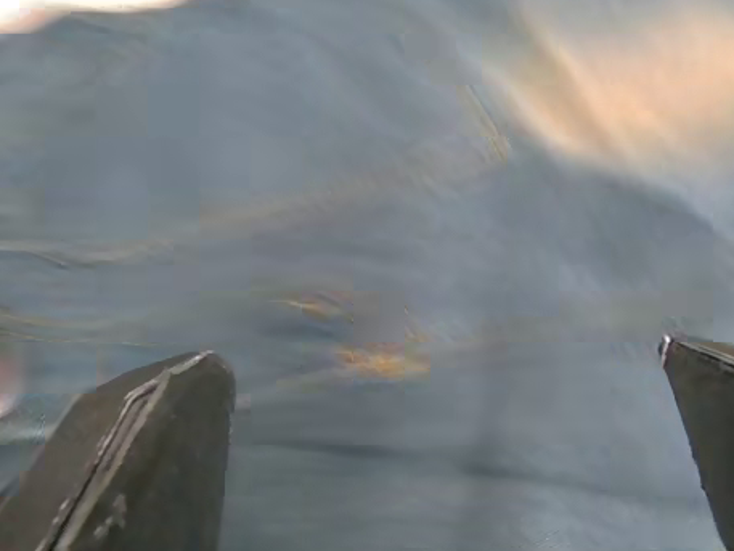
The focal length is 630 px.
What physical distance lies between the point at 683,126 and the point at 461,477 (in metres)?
0.173

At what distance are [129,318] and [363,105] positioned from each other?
0.409 ft

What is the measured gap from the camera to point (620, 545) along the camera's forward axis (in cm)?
16.9

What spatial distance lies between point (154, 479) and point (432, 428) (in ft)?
0.421

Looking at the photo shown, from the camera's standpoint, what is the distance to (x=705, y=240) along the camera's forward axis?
0.726 feet

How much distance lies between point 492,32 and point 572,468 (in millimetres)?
198

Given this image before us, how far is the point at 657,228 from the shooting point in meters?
0.224

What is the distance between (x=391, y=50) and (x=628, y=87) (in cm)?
10.3

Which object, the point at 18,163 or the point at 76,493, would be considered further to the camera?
the point at 18,163

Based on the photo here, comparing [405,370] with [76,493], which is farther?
[405,370]

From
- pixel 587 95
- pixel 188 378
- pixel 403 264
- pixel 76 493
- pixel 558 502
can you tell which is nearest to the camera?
pixel 76 493

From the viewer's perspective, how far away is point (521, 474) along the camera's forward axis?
180mm

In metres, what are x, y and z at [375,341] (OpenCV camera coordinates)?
(0.003, 0.021, 0.203)

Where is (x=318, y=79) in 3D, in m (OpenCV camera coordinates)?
(-0.020, -0.082, 0.271)

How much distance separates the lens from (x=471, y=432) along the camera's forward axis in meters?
0.187

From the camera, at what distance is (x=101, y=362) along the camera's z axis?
211 mm

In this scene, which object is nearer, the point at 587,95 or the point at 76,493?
the point at 76,493

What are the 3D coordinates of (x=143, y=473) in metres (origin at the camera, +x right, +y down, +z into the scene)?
(-0.023, 0.021, 0.066)

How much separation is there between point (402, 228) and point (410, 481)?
3.55 inches

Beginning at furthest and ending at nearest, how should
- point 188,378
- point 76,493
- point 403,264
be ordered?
point 403,264 > point 188,378 > point 76,493

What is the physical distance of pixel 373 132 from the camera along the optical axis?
10.07 inches

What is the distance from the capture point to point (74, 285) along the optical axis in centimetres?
22.8

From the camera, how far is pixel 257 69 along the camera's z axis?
0.276 meters
